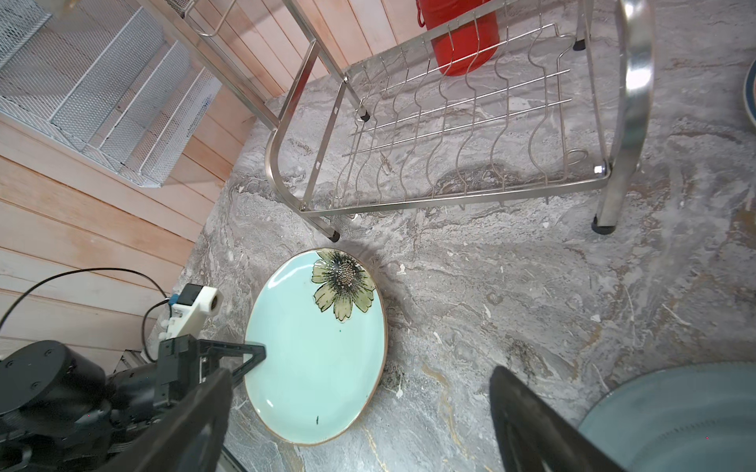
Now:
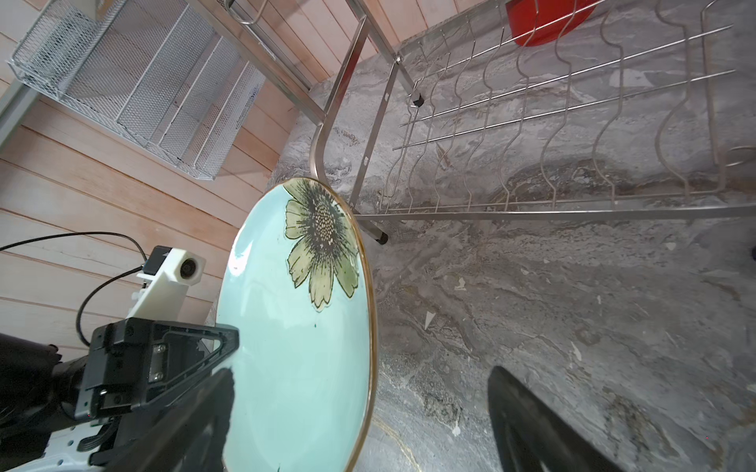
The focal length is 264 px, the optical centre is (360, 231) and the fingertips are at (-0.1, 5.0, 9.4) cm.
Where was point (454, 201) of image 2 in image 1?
[395, 199]
